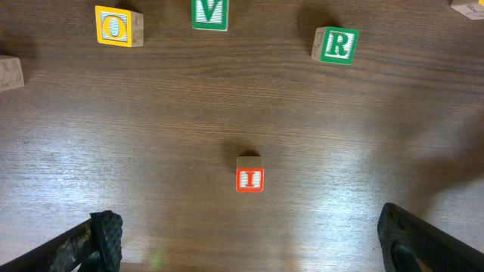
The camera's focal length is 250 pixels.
If this image were rotated 180 degrees, on which side of the partly cropped yellow block at (x=118, y=22) would the red-faced cube at (x=249, y=163) be, right or left?
a: right
b: left
=> b
Suppose the partly cropped yellow block at (x=118, y=22) and the red-faced cube at (x=249, y=163) switched positions. On which side of the red-faced cube at (x=249, y=163) would the partly cropped yellow block at (x=118, y=22) then be, right or left?
a: right
b: left
=> a
